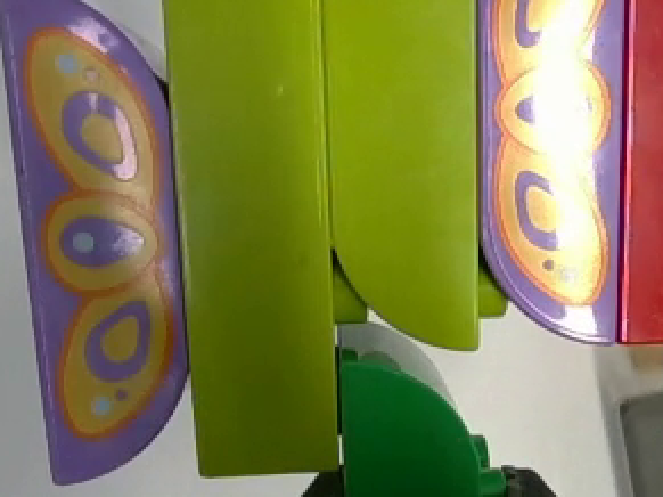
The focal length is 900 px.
Need to know if pixel column 121, row 491 is further from the camera than pixel column 58, row 5. Yes or no? yes
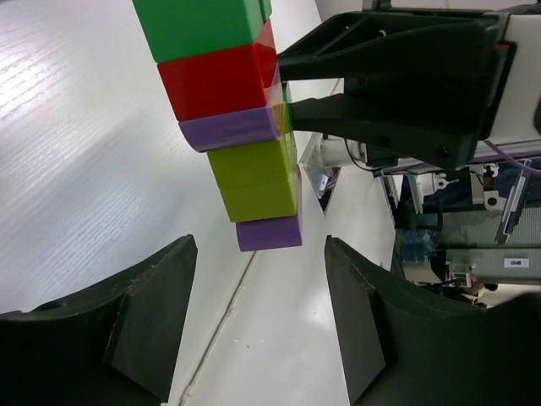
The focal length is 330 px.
Need to know if pixel column 465, row 32 is further from the camera than pixel column 243, row 361. Yes or no? no
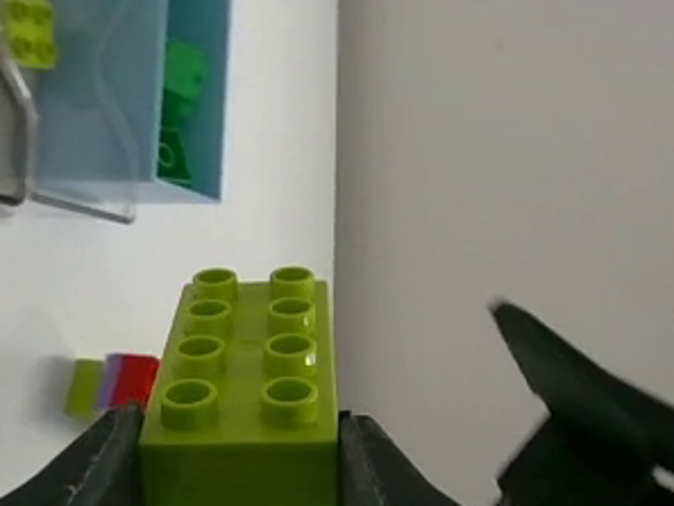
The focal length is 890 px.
Need to know if pixel column 609, row 123 is further from the camera than pixel column 35, row 291. Yes or no? yes
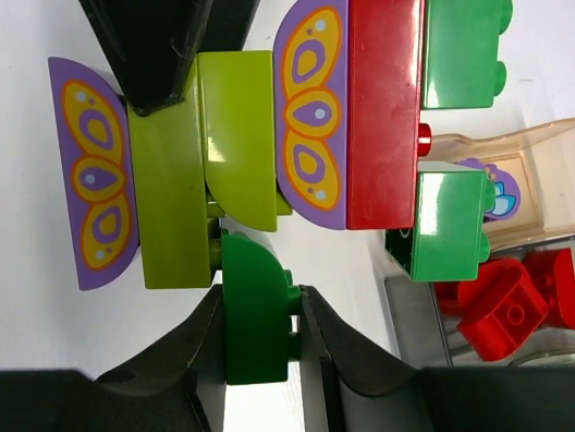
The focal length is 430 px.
Need to know if pixel column 559, row 313 is further from the camera than pixel column 164, row 117. Yes or no? yes
